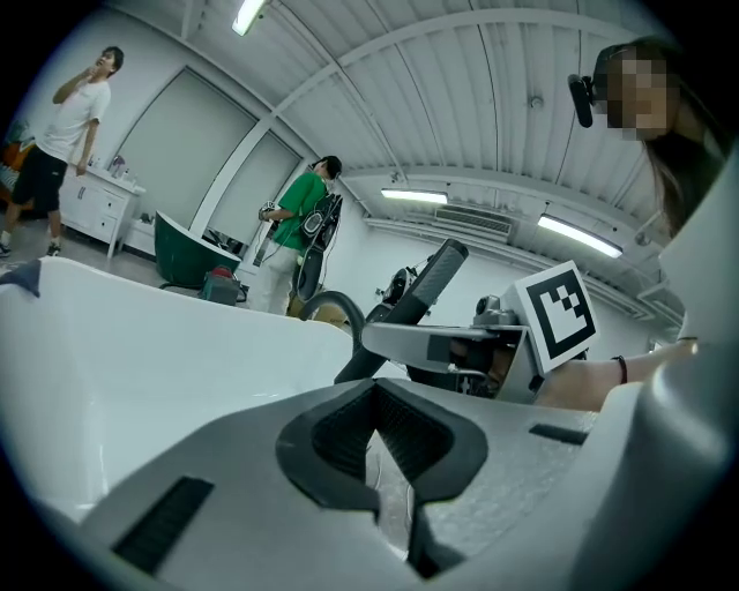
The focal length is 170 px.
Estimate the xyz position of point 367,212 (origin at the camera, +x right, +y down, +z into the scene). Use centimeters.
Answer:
(-9.9, -203.4, 416.5)

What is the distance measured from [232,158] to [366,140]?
2.025m

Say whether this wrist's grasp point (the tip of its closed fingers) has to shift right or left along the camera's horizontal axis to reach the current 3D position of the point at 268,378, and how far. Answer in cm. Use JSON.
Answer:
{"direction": "left", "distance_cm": 60.2}

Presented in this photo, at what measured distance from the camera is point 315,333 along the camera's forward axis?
1.104 m

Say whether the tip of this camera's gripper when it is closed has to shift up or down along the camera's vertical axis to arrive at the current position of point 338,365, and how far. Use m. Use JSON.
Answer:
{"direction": "down", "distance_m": 0.428}

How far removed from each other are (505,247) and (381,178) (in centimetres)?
239.7

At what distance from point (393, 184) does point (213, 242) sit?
3260mm

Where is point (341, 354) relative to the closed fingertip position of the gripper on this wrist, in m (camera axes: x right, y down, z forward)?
(-0.213, 0.363, 1.015)

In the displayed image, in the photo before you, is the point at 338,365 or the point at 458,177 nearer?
the point at 338,365

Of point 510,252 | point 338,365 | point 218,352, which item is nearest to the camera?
point 218,352

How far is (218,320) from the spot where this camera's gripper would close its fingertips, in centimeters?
83.9

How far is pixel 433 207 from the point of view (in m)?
3.042

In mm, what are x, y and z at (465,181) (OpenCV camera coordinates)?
(1231, -1461, 1886)

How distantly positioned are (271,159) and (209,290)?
2436 mm

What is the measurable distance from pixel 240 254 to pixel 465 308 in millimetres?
4202

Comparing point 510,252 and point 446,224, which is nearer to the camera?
point 510,252

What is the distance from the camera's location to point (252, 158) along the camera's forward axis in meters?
2.048

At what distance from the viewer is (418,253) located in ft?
12.033

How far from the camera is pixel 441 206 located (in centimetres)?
283.7

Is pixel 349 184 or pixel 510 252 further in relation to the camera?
pixel 349 184

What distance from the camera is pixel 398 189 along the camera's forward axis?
2.596 m

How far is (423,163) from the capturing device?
7.088 feet

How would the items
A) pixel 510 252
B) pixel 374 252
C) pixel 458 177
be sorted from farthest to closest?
1. pixel 374 252
2. pixel 510 252
3. pixel 458 177

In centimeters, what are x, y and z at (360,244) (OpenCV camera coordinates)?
(-28.0, -127.3, 438.9)

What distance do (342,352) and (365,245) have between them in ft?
11.941

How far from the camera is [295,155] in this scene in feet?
8.298

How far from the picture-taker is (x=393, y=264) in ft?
12.780
